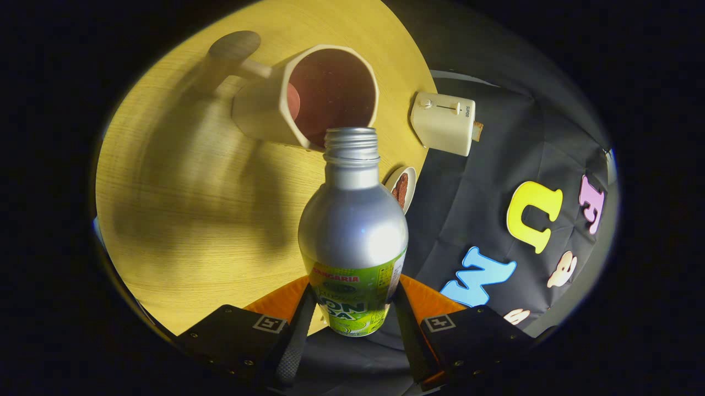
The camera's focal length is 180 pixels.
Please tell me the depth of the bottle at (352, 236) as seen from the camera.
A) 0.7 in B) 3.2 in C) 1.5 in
B
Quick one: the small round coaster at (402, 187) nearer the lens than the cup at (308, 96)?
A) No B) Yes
A
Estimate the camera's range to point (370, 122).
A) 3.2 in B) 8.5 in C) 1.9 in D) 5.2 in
D
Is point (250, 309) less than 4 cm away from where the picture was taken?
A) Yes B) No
B
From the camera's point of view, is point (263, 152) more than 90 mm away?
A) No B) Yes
B
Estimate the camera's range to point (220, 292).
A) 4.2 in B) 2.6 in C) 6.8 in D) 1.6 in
C
